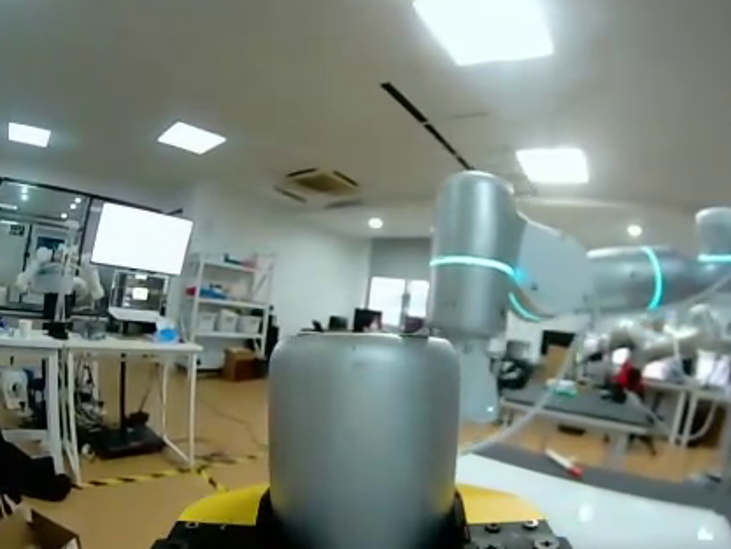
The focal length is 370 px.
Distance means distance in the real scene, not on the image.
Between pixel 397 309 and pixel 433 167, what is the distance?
2578 millimetres

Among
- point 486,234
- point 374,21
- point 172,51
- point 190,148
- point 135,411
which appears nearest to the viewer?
point 486,234

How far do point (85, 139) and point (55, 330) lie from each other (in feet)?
10.005

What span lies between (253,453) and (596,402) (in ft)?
7.118

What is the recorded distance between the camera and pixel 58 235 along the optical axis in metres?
3.797

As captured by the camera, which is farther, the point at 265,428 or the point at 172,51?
the point at 265,428

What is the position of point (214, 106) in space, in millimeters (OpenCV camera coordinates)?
(-1272, -1488, 2783)

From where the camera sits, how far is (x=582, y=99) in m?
2.010

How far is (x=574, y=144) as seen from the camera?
2594 mm

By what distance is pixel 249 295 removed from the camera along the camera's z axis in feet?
16.768

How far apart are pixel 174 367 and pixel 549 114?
4.907 metres

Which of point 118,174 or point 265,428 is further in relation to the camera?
point 118,174

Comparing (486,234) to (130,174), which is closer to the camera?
(486,234)

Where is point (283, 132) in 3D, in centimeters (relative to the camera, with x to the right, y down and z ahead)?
(-76.2, -135.3, 326.4)

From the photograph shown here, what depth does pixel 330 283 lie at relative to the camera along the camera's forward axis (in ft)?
19.627

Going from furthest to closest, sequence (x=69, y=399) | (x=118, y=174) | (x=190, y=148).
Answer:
(x=118, y=174) → (x=190, y=148) → (x=69, y=399)

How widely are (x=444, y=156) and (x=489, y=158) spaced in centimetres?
43.3

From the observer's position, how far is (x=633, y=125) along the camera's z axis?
6.694 feet

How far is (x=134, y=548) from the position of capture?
948 millimetres

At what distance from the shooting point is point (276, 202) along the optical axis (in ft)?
17.677

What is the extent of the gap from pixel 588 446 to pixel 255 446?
317.3cm

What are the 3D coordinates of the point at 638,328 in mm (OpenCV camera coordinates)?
(1250, 200, 1352)

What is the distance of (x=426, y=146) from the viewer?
3.242 metres
